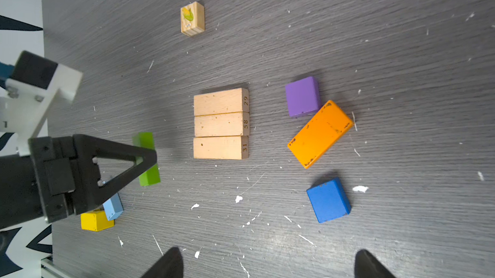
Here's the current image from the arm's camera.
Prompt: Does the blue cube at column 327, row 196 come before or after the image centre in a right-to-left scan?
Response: before

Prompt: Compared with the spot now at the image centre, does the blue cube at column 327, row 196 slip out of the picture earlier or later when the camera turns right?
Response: later

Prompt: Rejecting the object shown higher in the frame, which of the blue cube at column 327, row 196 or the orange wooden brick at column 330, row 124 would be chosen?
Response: the blue cube

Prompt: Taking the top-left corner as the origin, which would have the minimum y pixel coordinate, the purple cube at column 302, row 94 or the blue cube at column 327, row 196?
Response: the purple cube

